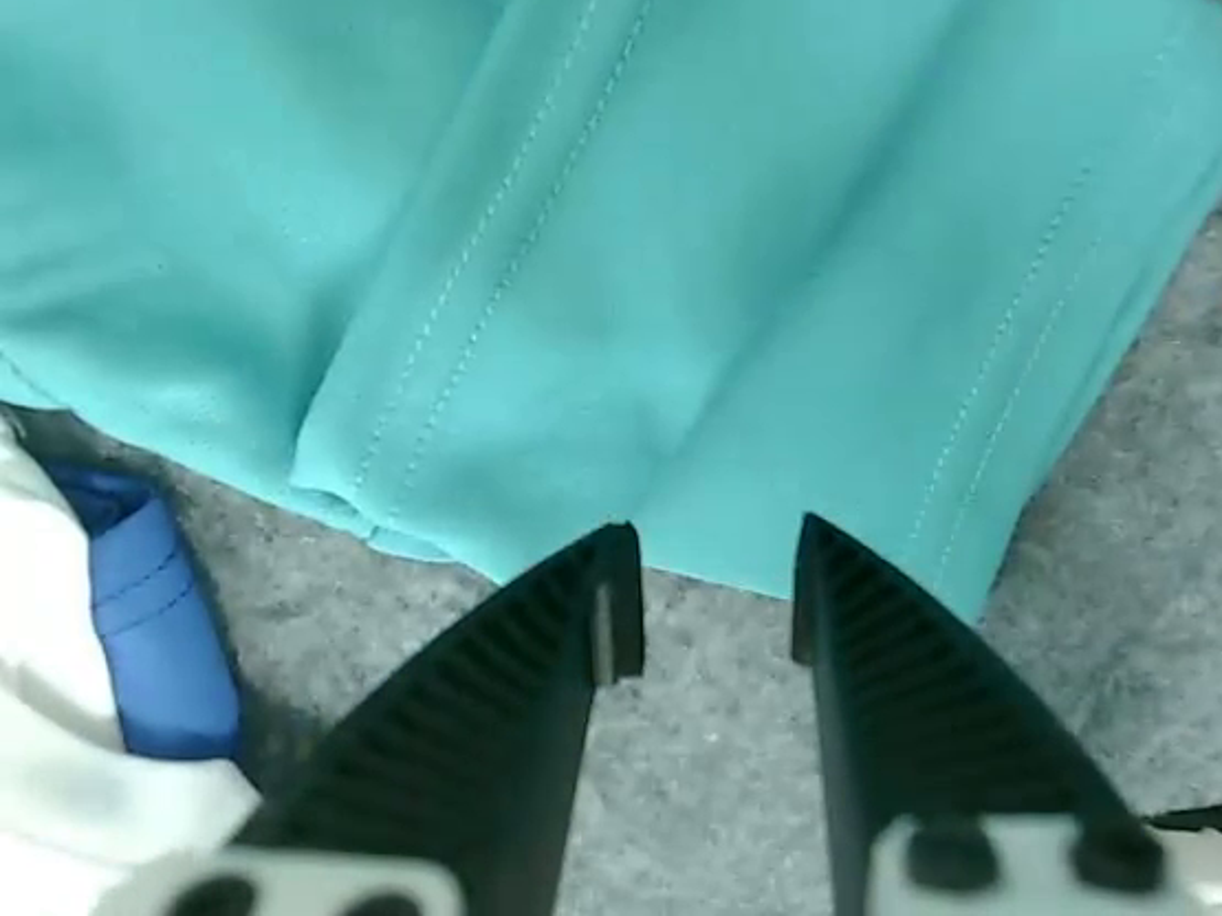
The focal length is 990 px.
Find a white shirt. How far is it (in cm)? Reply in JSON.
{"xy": [67, 782], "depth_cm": 17.4}
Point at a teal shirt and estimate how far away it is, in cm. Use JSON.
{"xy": [661, 192], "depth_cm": 15.5}
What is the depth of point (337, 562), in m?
0.183
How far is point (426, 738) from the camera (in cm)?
9.2
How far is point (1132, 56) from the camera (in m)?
0.149
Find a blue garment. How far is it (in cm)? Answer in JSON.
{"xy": [146, 597], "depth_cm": 17.1}
